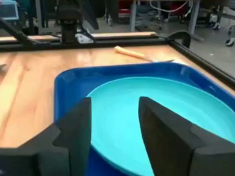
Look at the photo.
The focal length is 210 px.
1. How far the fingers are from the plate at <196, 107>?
about 325 mm
